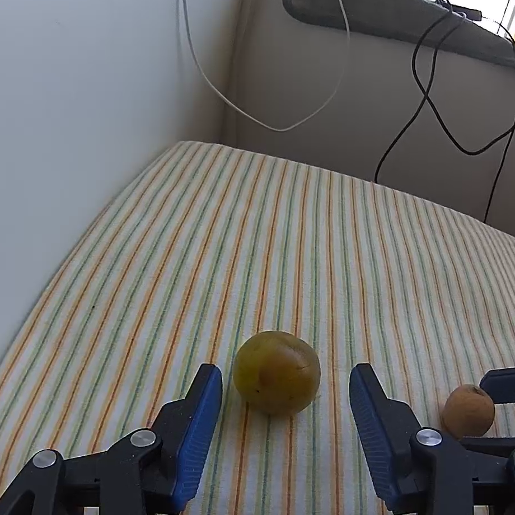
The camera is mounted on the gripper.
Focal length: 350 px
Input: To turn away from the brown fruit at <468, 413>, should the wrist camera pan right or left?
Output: left
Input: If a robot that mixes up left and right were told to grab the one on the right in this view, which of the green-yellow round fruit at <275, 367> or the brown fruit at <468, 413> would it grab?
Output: the green-yellow round fruit
